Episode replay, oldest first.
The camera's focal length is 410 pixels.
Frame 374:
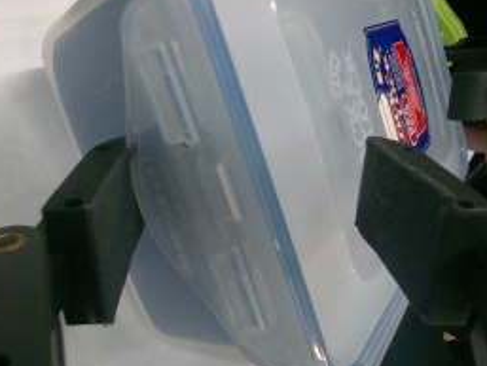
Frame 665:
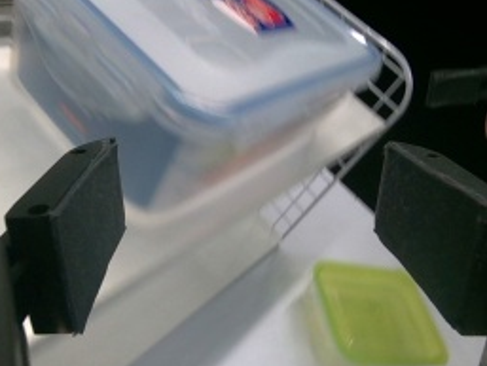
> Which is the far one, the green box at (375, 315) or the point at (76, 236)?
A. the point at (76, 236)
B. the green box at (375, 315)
B. the green box at (375, 315)
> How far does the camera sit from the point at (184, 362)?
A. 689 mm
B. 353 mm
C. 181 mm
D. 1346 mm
B. 353 mm
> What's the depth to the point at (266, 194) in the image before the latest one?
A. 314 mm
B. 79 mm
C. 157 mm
B. 79 mm
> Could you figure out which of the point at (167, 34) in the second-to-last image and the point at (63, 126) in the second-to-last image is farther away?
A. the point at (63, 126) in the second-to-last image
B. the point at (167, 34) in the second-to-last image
A. the point at (63, 126) in the second-to-last image
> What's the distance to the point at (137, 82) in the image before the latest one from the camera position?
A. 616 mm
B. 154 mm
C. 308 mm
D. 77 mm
D. 77 mm
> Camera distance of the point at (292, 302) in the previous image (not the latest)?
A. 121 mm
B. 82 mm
B. 82 mm
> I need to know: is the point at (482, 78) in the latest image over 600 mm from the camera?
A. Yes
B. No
B. No
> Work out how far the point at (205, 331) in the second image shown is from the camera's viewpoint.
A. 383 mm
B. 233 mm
A. 383 mm
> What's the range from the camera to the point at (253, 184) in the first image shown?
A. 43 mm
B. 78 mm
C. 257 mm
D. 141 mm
B. 78 mm
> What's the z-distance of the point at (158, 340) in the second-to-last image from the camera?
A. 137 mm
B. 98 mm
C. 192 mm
A. 137 mm
